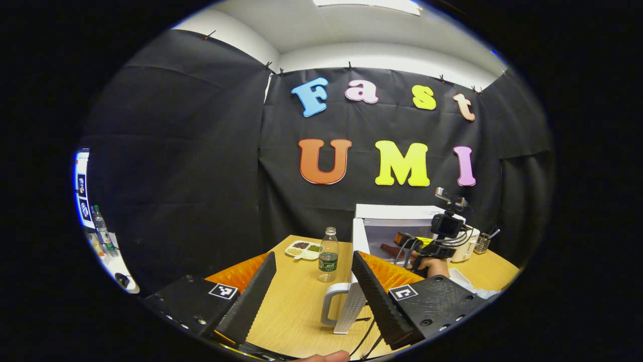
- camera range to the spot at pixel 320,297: 0.34 metres
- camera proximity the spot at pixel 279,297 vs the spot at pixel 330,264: the spot at pixel 279,297
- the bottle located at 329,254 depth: 0.41 metres
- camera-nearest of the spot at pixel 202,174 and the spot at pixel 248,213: the spot at pixel 202,174
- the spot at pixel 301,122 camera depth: 0.92 metres
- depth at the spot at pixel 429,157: 0.79 metres
